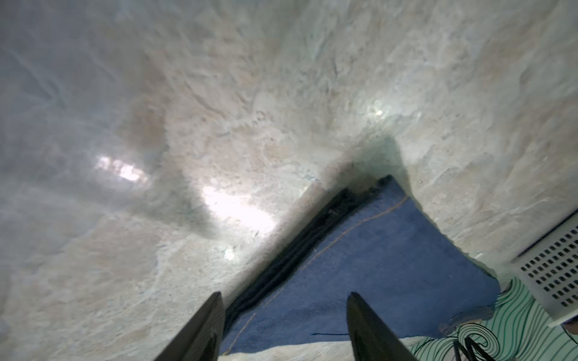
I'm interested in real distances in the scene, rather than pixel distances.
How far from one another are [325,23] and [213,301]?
107 mm

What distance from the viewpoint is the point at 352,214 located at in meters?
0.114

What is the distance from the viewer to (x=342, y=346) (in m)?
0.316

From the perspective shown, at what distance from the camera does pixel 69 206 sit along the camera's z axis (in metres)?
0.072

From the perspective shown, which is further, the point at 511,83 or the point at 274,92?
the point at 511,83

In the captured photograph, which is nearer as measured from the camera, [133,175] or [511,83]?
[133,175]

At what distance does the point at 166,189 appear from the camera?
0.080 meters

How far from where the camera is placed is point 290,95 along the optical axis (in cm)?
7.5

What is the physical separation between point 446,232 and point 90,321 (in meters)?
0.294

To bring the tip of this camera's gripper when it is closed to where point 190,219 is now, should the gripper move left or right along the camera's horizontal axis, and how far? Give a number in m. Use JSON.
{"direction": "left", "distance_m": 0.043}

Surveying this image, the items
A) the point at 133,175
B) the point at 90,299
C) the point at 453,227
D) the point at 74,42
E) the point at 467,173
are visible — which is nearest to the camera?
the point at 74,42

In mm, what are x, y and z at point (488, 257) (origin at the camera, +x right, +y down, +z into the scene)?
(363, 123, 360)

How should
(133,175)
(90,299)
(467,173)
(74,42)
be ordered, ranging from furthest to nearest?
(467,173) > (90,299) > (133,175) > (74,42)

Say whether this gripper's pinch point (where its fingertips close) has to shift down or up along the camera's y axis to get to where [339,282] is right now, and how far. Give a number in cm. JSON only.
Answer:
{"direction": "down", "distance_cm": 2.1}

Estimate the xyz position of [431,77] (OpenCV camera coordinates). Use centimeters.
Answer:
(6.7, -4.5, 9.2)

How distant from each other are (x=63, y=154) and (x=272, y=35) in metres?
0.073

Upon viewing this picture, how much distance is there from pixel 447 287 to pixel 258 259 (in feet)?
0.894

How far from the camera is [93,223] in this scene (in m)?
0.078

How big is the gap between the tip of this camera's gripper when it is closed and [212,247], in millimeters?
45

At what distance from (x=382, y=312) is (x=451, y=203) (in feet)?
0.456

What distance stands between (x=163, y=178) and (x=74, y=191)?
2.7cm

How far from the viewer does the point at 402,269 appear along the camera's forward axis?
180mm

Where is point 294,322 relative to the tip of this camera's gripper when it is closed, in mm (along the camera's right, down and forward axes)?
(8, 63, 82)

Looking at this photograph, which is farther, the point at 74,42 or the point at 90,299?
the point at 90,299

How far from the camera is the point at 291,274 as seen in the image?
5.09 inches

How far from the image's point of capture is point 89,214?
76 millimetres

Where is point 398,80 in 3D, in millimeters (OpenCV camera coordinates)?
(48, -42, 87)
